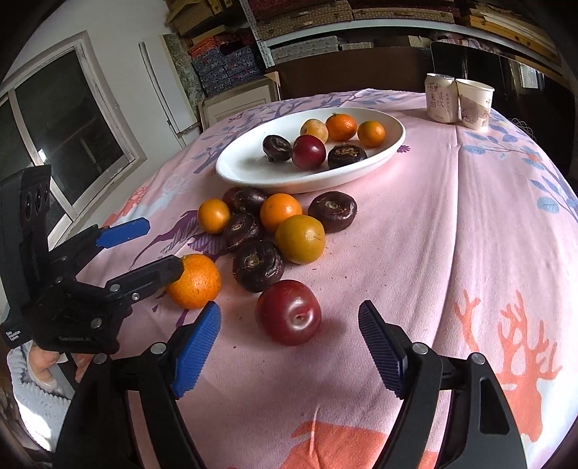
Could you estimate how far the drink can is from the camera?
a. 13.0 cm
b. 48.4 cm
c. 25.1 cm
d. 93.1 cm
c
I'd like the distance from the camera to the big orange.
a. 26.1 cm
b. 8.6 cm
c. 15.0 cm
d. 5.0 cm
c
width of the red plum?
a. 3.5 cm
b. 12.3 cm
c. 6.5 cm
a
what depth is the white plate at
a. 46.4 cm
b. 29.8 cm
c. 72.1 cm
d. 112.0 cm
b
